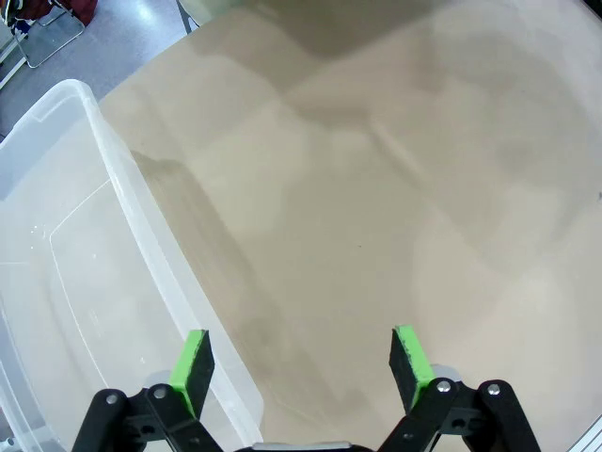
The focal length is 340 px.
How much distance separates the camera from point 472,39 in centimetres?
28.4

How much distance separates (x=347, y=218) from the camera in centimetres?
26.5

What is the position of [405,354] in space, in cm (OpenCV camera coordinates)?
(3.9, 4.6, 11.6)

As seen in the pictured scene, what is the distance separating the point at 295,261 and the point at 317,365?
83mm

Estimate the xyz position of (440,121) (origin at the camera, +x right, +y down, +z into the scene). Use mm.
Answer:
(122, -95, 271)

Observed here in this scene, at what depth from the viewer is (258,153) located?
11.20 inches

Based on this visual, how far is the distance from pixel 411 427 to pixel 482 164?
0.810ft

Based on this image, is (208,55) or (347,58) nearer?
(347,58)

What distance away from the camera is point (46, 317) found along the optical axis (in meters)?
0.282

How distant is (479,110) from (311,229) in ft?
0.622

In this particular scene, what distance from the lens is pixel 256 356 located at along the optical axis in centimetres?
25.3

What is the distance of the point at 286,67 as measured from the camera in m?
0.299

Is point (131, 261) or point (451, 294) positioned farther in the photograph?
point (131, 261)

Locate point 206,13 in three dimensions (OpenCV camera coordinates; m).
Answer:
(-0.128, -0.293, 0.382)

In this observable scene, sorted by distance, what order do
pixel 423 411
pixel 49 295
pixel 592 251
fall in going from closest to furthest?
1. pixel 423 411
2. pixel 592 251
3. pixel 49 295

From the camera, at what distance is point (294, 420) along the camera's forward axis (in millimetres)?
240

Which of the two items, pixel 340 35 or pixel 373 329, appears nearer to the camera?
pixel 373 329

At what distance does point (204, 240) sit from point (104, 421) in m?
0.207

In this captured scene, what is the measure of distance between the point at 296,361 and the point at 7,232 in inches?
13.25

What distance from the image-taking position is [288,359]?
9.85 inches

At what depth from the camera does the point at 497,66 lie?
0.275 metres

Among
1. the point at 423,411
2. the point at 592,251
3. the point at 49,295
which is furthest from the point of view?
the point at 49,295

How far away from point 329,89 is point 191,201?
158mm
